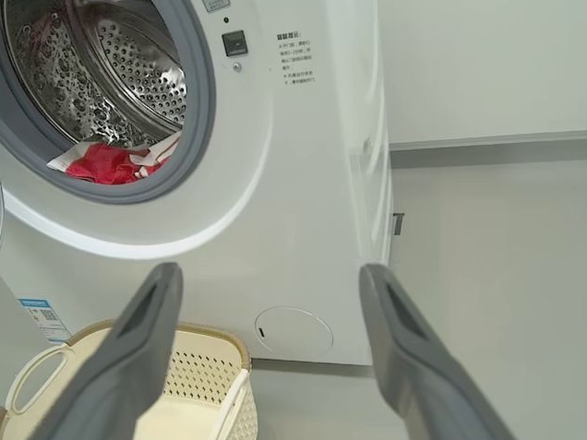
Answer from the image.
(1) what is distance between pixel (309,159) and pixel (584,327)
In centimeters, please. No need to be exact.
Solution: 49 centimeters
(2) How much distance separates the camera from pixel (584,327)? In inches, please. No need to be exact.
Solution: 26 inches
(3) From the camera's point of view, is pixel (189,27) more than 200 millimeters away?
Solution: yes
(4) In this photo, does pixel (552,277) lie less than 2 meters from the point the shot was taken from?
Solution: yes
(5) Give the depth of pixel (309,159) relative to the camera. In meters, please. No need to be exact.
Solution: 0.47 meters
